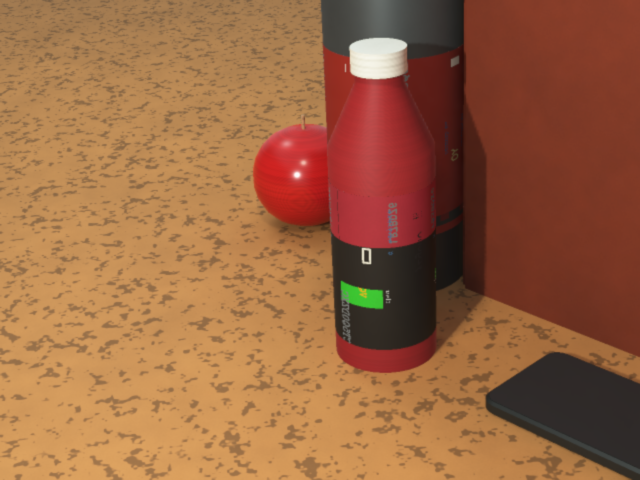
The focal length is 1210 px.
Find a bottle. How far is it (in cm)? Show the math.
Position in the image: (382, 217)
Edges: (377, 38), (387, 372)
Apparent size = √((387 - 377)² + (372 - 38)²) = 334 px
Actual size ≈ 18.7 cm
Depth = focal length · actual size / apparent size = 1210 · 18.7 / 334 = 67.7 cm
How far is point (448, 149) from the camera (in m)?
0.73
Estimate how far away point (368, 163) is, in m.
0.63
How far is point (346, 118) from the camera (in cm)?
63.9
